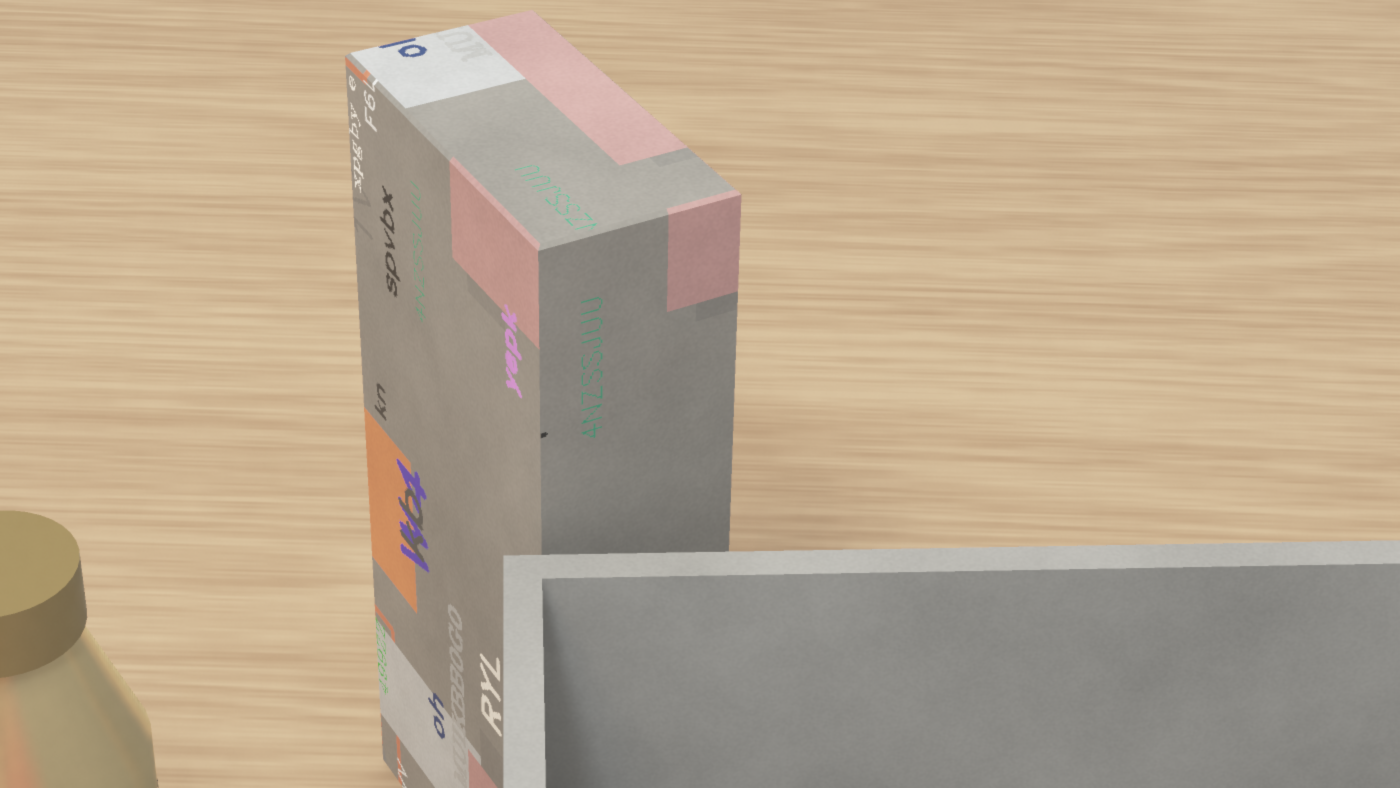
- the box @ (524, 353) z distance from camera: 50.9 centimeters
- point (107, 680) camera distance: 50.3 centimeters
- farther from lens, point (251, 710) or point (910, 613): Point (251, 710)
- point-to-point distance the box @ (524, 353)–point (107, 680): 9.3 centimeters
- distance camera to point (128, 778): 50.3 centimeters
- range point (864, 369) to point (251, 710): 20.8 centimeters
